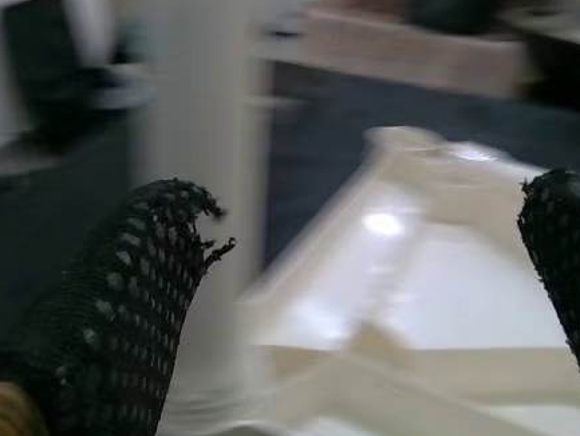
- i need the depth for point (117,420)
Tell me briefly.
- I'd estimate 0.066 meters.
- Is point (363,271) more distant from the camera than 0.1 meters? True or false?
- True.
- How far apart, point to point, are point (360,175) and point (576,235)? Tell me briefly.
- I get 0.399 meters.
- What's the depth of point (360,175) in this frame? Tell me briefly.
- Somewhere near 0.476 meters.
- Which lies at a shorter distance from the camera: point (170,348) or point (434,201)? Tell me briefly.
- Point (170,348) is nearer the lens.
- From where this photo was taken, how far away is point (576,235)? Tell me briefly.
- About 0.079 meters from the camera.
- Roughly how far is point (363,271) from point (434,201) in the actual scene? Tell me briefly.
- It comes to 0.098 meters.
